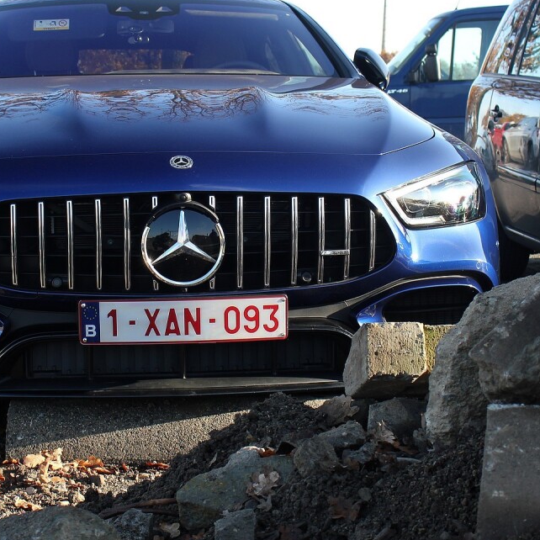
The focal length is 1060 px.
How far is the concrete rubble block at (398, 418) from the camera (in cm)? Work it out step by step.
Edge pixels: (367, 421), (421, 421)
Physical size ≈ 15.0 cm
Size in pixels = 421 - 367 = 54 px
Distance from the camera = focal length * physical size / size in pixels = 1060 * 15.0 / 54 = 294.4 cm
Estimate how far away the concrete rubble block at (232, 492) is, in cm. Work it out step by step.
Edge pixels: (181, 525), (291, 456)
Physical size ≈ 33.7 cm
Size in pixels = sqrt((291 - 181)^2 + (525 - 456)^2) = 130 px
Distance from the camera = focal length * physical size / size in pixels = 1060 * 33.7 / 130 = 274.8 cm
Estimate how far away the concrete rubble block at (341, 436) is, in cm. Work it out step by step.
Edge pixels: (317, 436), (365, 432)
Physical size ≈ 13.2 cm
Size in pixels = sqrt((365 - 317)^2 + (436 - 432)^2) = 48 px
Distance from the camera = focal length * physical size / size in pixels = 1060 * 13.2 / 48 = 291.5 cm
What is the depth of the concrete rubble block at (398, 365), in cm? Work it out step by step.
Edge pixels: (344, 393), (452, 326)
Physical size ≈ 37.5 cm
Size in pixels = sqrt((452 - 344)^2 + (393 - 326)^2) = 127 px
Distance from the camera = focal length * physical size / size in pixels = 1060 * 37.5 / 127 = 313.0 cm
